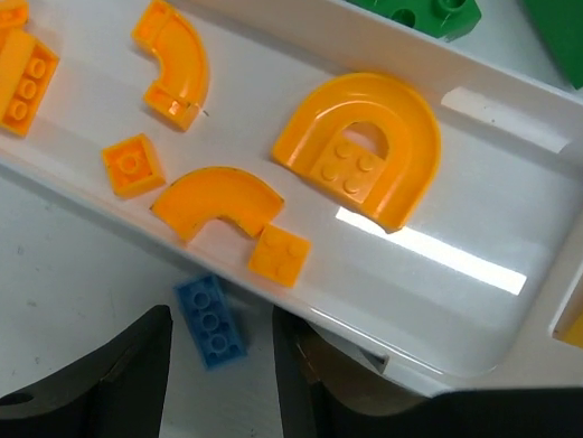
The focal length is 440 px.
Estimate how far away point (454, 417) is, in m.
0.032
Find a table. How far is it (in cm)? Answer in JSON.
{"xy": [11, 276], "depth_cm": 16.4}
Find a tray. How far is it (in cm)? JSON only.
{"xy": [504, 308], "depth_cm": 14.1}
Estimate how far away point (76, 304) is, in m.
0.161
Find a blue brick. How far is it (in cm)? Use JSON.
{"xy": [210, 320], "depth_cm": 15.2}
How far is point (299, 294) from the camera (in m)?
0.149
